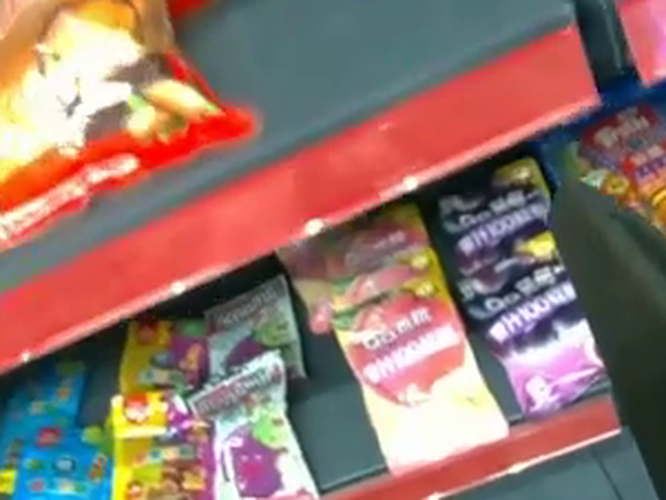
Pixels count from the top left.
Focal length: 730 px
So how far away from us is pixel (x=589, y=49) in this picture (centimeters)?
35.6 cm.
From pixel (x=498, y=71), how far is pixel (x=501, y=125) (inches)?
1.0 in.
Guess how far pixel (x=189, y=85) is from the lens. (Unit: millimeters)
363 mm.
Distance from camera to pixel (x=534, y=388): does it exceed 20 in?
Yep.
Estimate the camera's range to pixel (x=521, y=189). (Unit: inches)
30.9 in.
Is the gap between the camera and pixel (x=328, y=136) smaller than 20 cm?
Nope.
